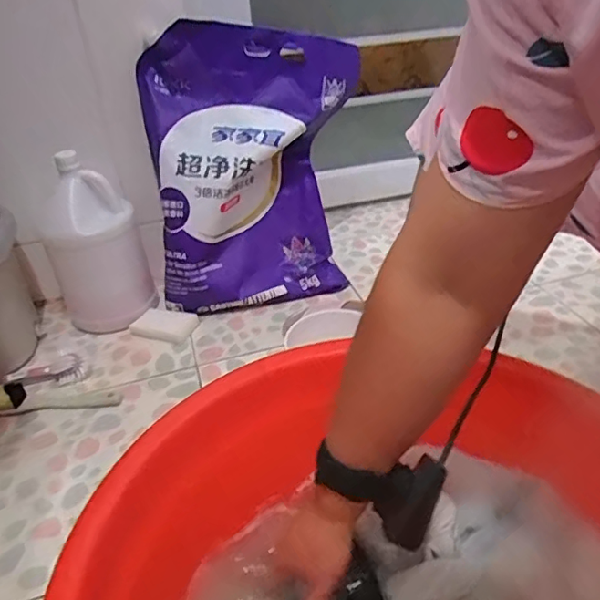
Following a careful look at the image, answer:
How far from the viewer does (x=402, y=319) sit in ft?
1.169

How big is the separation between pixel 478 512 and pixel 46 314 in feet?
2.968

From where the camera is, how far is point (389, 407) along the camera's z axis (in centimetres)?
36.1

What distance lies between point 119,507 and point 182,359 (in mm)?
449

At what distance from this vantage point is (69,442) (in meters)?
0.730

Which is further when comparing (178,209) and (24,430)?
(178,209)

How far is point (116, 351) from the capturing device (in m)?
0.913

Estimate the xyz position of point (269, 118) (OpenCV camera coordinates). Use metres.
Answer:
(-0.052, -0.311, 0.898)

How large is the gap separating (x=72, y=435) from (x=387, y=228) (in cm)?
80.5

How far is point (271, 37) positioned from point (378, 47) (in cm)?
39.6

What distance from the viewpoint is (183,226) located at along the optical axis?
0.878 metres

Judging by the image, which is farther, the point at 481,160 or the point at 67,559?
the point at 67,559

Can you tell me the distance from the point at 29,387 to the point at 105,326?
6.54 inches

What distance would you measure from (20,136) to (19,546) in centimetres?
63.0

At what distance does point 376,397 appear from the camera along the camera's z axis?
36.6 cm

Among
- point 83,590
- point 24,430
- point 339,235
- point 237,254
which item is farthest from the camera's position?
point 339,235

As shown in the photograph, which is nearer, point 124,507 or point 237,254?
point 124,507

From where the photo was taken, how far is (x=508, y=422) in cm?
52.6

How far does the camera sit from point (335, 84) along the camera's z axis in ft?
2.973

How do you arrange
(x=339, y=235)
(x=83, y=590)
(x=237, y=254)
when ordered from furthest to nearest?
(x=339, y=235) > (x=237, y=254) > (x=83, y=590)

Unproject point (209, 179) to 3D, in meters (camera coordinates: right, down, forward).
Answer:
(-0.151, -0.200, 0.873)

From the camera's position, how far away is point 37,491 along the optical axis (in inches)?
25.88

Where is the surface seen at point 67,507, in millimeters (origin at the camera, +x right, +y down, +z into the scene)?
(-278, 249, 630)
